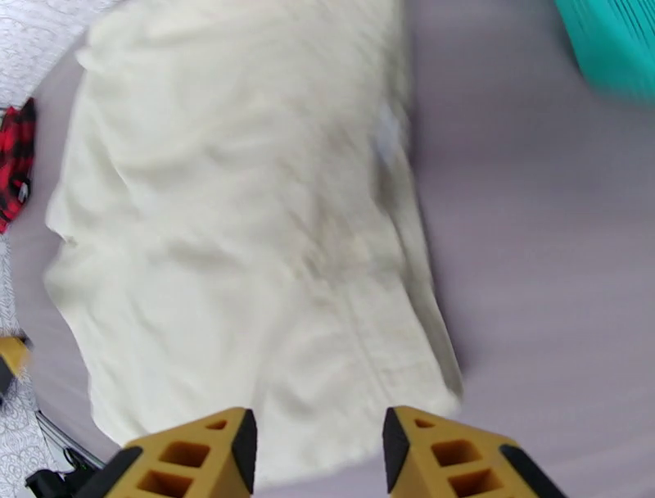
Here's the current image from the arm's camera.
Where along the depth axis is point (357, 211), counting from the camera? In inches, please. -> about 8.3 inches
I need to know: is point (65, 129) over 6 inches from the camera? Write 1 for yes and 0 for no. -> 1
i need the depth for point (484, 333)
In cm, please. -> about 18.6 centimeters
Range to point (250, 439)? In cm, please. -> about 8.3 centimeters
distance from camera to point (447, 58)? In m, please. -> about 0.183 meters
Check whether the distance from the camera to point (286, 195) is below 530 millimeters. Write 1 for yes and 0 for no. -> 1
